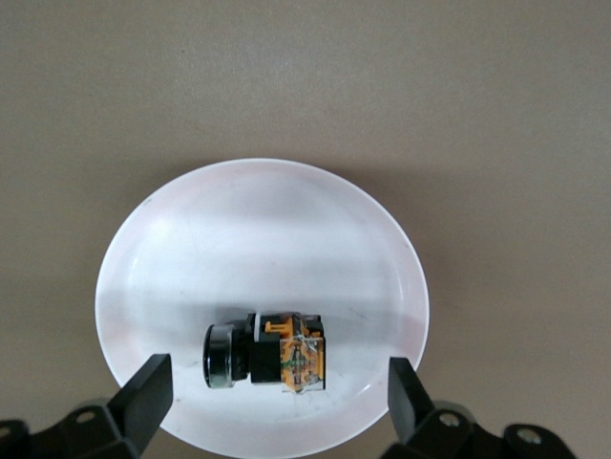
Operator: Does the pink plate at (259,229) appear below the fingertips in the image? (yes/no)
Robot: no
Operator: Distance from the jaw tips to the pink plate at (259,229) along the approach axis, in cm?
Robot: about 5 cm
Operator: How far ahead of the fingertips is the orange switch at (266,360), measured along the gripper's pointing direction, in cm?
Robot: about 3 cm
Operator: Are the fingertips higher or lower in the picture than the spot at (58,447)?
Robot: higher
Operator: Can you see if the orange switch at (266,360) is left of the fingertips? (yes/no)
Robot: yes
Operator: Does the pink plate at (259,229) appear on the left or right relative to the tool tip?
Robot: left
